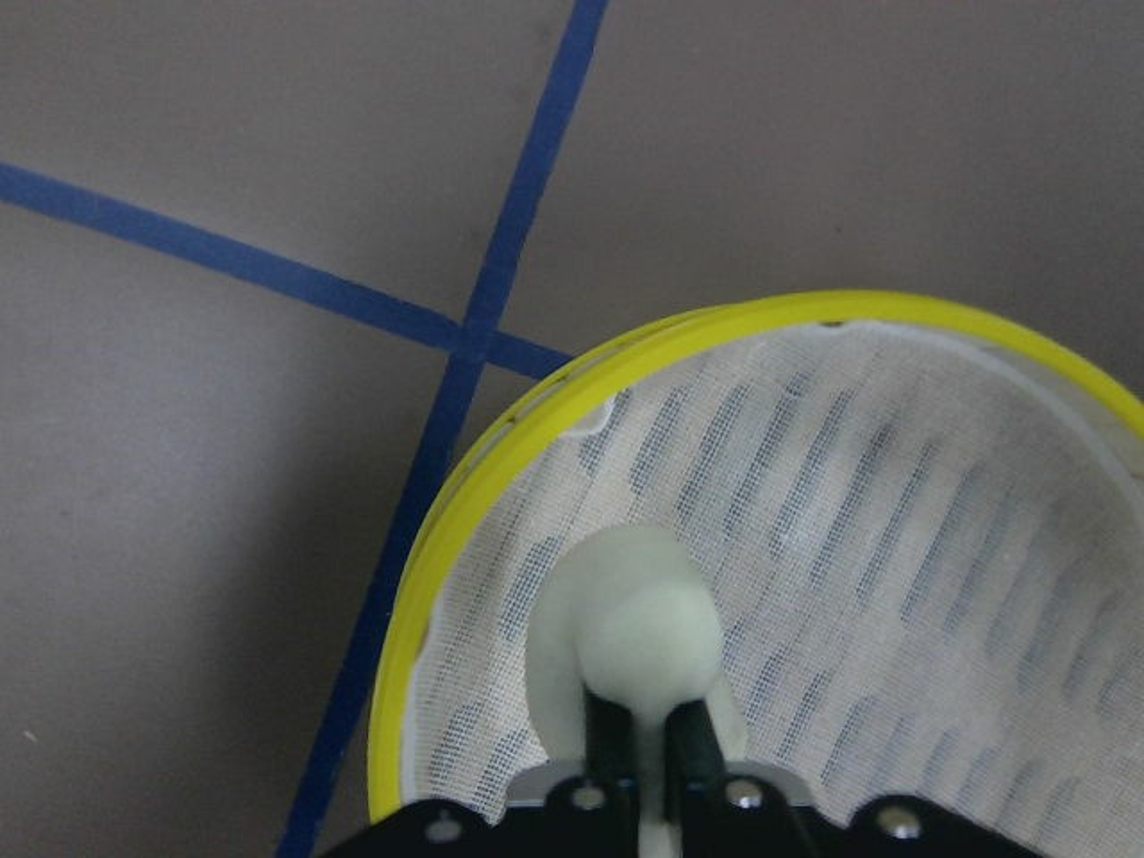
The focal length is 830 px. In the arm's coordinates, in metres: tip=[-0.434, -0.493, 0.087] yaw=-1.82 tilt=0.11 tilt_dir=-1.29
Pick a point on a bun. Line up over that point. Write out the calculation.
Bun: at (635, 624)
Where the gripper would land: (589, 609)
Offset right in the image ≈ -0.003 m
Offset up in the image ≈ 0.024 m
Image right, in the arm's axes = (cos(yaw), sin(yaw)) = (cos(-1.82), sin(-1.82)) = (-0.247, -0.969)
Image up, in the arm's axes = (-sin(yaw), cos(yaw)) = (0.969, -0.247)
Move = offset right · image right + offset up · image up = -0.003 · (-0.247, -0.969) + 0.024 · (0.969, -0.247) = (0.024, -0.003) m
Target = tip + move = (-0.434, -0.493) + (0.024, -0.003) = (-0.410, -0.496) m
Distance to move = √(0.024² + (-0.003)²) = 0.024 m
Lined up already (within 0.02 m)? 0.024 ≥ 0.02, so no
